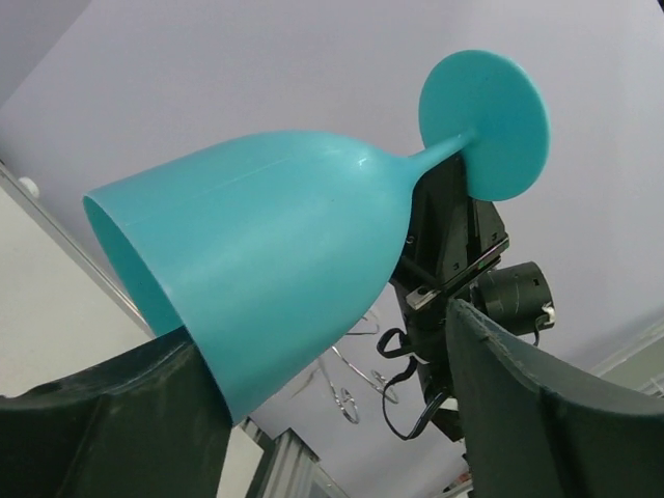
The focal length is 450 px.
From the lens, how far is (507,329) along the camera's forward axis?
34.1 cm

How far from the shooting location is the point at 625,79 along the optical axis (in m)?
0.66

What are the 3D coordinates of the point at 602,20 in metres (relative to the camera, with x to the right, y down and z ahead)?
(0.403, -0.341, 0.639)

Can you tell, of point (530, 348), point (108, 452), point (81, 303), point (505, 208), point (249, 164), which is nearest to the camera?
point (108, 452)

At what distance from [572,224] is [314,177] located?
734 millimetres

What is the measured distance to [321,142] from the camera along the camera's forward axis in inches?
5.68

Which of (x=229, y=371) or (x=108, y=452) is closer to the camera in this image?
(x=108, y=452)

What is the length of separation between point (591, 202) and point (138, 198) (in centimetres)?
78.2

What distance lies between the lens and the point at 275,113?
2.354 feet

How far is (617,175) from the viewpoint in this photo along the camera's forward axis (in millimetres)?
706

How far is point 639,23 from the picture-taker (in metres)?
0.64

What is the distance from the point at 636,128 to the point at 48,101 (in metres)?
0.94

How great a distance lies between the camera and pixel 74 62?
722 millimetres

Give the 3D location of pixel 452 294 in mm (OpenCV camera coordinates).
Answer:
(78, 29, 283)

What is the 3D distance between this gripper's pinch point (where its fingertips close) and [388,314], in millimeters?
644

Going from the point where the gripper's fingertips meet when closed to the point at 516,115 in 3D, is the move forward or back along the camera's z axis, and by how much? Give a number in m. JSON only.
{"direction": "forward", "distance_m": 0.043}

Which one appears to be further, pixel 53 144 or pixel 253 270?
pixel 53 144

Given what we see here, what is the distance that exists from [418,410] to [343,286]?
771 mm

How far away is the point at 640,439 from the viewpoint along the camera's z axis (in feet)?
0.14

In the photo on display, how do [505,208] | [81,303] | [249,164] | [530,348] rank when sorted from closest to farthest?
1. [530,348]
2. [249,164]
3. [81,303]
4. [505,208]

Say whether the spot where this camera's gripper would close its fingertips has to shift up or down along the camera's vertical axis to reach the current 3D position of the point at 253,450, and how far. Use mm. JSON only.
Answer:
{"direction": "down", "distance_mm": 325}

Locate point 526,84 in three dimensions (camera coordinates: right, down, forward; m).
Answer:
(0.081, -0.068, 0.181)

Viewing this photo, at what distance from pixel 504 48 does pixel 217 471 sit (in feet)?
2.35

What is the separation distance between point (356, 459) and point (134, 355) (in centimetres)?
88.5

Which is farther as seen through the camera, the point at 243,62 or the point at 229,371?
the point at 243,62

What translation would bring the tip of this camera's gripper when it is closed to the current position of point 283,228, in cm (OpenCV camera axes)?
(-1.8, -2.4, -2.8)

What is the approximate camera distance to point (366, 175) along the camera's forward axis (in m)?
0.15
